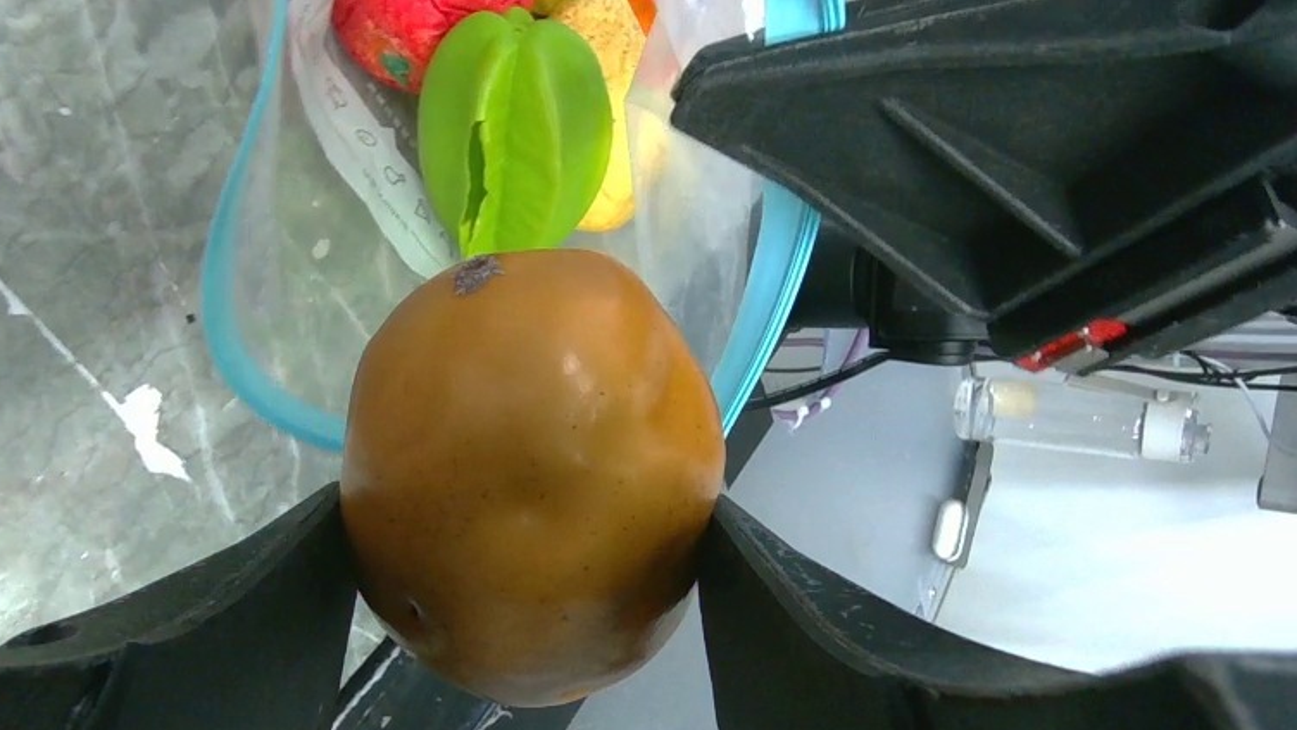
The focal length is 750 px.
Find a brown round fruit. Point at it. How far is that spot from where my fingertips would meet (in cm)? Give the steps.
Where the fingertips would meet: at (533, 505), depth ≈ 14.9 cm
Brown round fruit: at (530, 470), depth ≈ 10.6 cm
Forward = object depth − fingertip depth = 10.6 − 14.9 = -4.3 cm
Right of the fingertips ≈ 0.1 cm
Down from the fingertips ≈ -1.0 cm
Total distance = √(forward² + right² + down²) = √((-4.3)² + 0.1² + (-1.0)²) = 4.4 cm
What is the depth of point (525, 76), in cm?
21.3
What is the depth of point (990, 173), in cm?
13.4
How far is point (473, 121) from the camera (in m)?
0.215
